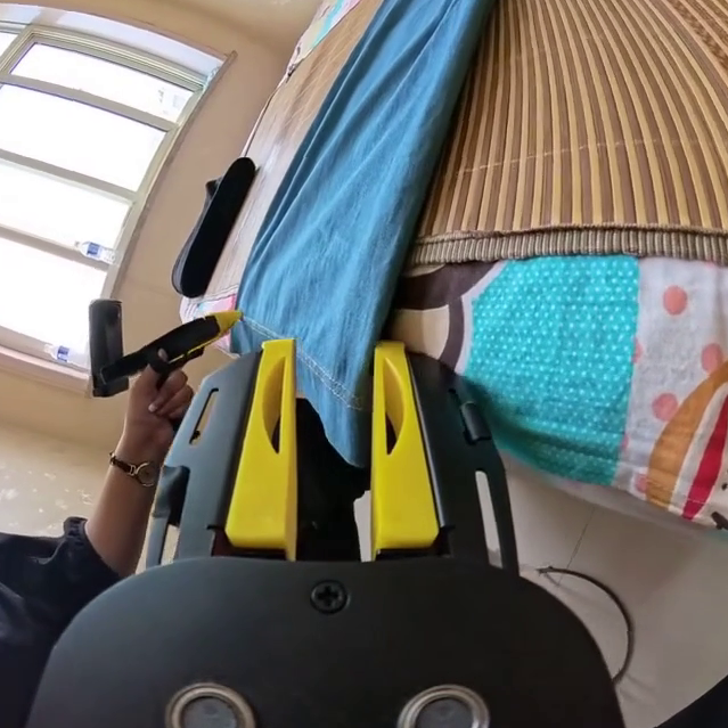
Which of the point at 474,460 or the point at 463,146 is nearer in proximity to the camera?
the point at 474,460

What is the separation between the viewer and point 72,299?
1.083 meters

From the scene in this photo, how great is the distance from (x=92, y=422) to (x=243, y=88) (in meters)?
1.835

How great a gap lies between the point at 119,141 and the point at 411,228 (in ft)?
6.150

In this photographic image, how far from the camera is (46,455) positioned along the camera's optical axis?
2.865 ft

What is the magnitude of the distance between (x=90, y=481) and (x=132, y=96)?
1950 millimetres

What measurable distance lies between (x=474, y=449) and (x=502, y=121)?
15.6cm

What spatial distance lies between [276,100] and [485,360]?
1.087 m

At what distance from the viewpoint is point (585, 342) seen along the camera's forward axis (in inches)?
3.62

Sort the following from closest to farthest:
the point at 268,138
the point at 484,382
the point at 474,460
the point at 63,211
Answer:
1. the point at 474,460
2. the point at 484,382
3. the point at 268,138
4. the point at 63,211

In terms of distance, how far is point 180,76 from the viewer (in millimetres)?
1147

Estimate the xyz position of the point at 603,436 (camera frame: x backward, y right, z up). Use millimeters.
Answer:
(-86, 77, -23)

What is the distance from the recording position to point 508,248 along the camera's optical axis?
115 mm

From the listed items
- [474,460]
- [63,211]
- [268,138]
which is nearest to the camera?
[474,460]

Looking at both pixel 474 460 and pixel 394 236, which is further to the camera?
pixel 394 236

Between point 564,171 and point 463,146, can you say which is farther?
point 463,146

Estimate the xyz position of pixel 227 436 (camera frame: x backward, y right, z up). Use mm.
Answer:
(-78, -36, -20)

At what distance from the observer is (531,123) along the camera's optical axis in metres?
0.114

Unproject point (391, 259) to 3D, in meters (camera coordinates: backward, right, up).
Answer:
(-0.144, 0.013, 0.048)

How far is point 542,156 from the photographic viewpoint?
0.108 metres

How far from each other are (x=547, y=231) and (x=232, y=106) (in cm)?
180.5

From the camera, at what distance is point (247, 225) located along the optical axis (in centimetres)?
53.1

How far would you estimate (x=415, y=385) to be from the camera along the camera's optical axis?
0.329 ft
